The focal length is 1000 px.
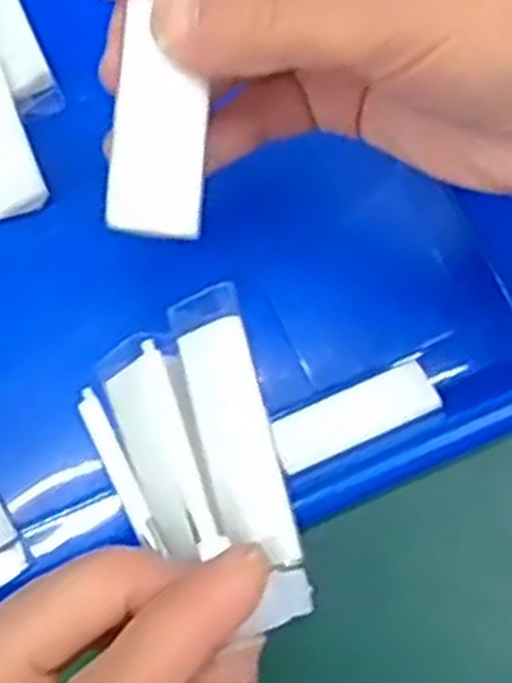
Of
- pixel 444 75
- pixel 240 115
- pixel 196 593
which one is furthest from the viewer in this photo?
pixel 240 115

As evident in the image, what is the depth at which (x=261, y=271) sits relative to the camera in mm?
372

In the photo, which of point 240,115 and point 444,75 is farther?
point 240,115

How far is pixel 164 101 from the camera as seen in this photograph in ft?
0.76

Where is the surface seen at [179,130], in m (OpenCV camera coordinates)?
(-0.018, -0.050, 0.235)

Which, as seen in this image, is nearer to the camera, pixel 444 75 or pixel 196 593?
pixel 196 593

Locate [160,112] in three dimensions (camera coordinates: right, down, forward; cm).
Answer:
(-2.3, -5.4, 23.3)

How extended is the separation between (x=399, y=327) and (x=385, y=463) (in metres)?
0.06

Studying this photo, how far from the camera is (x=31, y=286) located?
1.140 feet

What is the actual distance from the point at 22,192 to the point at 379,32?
157mm

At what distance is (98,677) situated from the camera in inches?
7.34

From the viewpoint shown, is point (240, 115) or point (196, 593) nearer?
point (196, 593)

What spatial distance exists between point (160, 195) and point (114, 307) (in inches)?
4.99

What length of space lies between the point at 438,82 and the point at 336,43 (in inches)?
0.98

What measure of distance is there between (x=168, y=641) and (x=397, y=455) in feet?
0.50

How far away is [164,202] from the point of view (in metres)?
0.23

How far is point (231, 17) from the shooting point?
21.7 centimetres

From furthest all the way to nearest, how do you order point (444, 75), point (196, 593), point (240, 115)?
point (240, 115) > point (444, 75) > point (196, 593)

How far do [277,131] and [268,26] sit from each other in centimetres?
5.3

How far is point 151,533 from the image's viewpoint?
0.743 feet

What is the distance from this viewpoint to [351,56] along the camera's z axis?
0.22 metres

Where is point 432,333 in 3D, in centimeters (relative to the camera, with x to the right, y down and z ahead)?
(6.0, -0.3, 35.7)

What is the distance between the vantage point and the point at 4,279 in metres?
0.34
